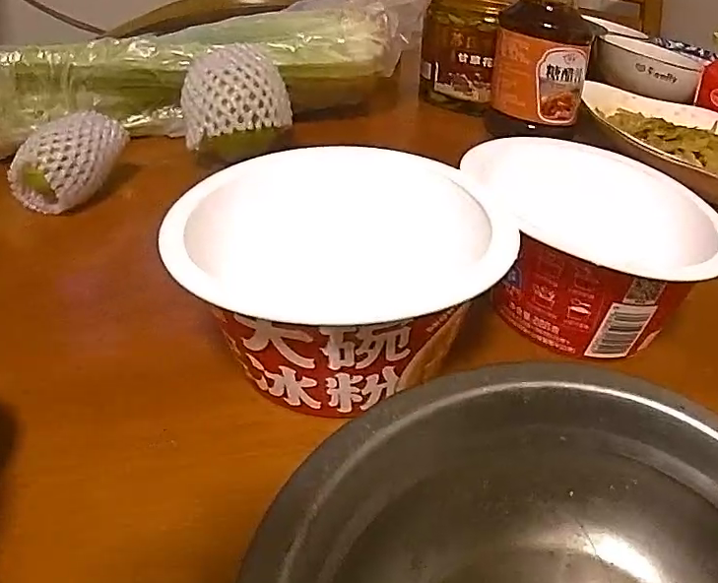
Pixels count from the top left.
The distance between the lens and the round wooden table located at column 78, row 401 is 19.3 centimetres.
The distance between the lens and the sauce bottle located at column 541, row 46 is 34.8 centimetres.
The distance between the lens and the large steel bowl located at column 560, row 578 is 13.7 centimetres.
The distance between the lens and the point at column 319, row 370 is 16.8 centimetres.
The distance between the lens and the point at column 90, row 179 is 30.2 centimetres.
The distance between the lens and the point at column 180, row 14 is 117.2 centimetres.
